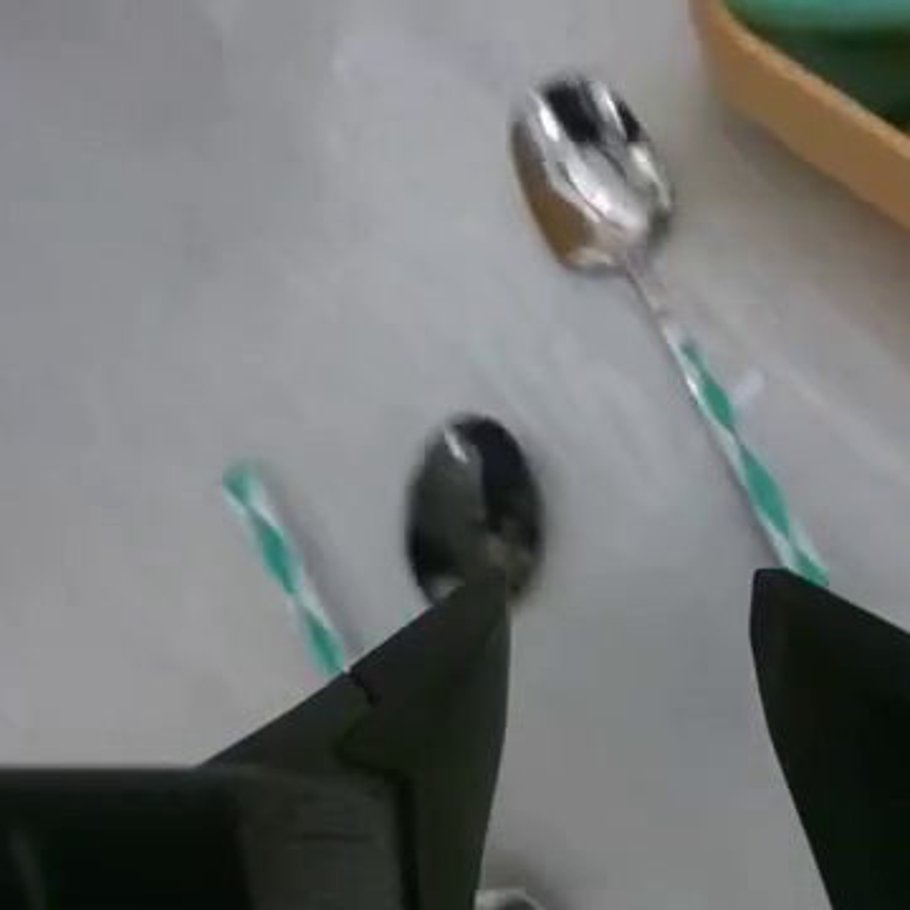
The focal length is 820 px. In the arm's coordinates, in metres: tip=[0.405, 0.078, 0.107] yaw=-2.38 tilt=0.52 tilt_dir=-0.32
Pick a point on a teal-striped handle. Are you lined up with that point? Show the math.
Teal-striped handle: at (716, 410)
Going straight down, the gripper lands at: (695, 566)
Offset right in the image ≈ 0.005 m
Offset up in the image ≈ 0.040 m
Image right, in the arm's axes = (cos(yaw), sin(yaw)) = (cos(-2.38), sin(-2.38)) = (-0.724, -0.690)
Image up, in the arm's axes = (-sin(yaw), cos(yaw)) = (0.690, -0.724)
Move = offset right × image right + offset up × image up = 0.005 × (-0.724, -0.690) + 0.040 × (0.690, -0.724) = (0.024, -0.032) m
Target = tip + move = (0.405, 0.078) + (0.024, -0.032) = (0.429, 0.046) m
Distance to move = √(0.024² + (-0.032)²) = 0.040 m
Lined up (within 0.02 m)? 0.040 ≥ 0.02, so no
